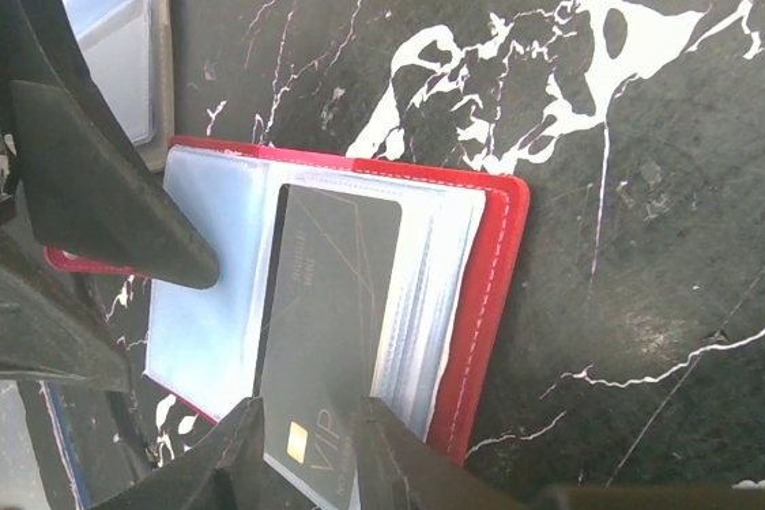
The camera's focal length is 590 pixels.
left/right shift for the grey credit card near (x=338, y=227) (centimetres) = right 0.8
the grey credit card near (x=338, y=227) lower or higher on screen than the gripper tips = higher
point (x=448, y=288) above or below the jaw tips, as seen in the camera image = above
